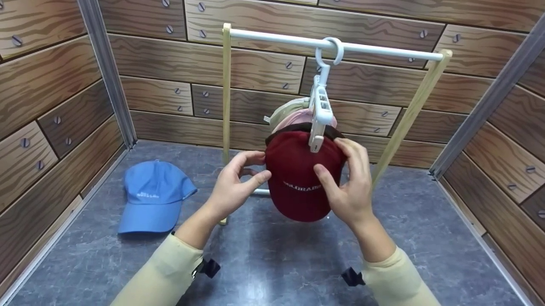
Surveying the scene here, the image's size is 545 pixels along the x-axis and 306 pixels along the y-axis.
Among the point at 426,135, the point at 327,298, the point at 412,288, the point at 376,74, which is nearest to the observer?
the point at 412,288

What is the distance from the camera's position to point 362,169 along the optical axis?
0.407m

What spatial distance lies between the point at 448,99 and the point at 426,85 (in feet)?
1.226

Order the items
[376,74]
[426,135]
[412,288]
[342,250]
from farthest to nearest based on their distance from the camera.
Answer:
[426,135]
[376,74]
[342,250]
[412,288]

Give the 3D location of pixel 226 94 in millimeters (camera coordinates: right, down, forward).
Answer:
(-80, -115, 498)

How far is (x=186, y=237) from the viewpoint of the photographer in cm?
40.5

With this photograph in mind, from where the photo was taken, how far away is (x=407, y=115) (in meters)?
0.534

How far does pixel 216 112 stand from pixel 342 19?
0.478 m

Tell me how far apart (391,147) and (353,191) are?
26.8 cm

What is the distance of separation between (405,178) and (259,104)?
0.595 m

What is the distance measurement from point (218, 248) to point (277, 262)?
14.7 centimetres

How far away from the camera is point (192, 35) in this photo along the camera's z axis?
0.662 metres

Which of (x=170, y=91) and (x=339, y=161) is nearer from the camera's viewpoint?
(x=339, y=161)

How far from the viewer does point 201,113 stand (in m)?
0.814

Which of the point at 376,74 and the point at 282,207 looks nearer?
the point at 282,207

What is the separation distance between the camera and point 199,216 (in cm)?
41.6

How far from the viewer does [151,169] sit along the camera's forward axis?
2.127 feet

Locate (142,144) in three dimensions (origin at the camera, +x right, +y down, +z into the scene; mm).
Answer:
(-436, -12, 829)

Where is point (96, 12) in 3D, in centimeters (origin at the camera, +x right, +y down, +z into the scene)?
(-44.7, -36.2, 61.7)

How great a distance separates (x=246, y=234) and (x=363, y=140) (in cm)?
55.2

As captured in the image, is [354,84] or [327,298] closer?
[327,298]

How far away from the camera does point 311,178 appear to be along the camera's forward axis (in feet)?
1.450

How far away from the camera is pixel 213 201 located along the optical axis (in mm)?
424
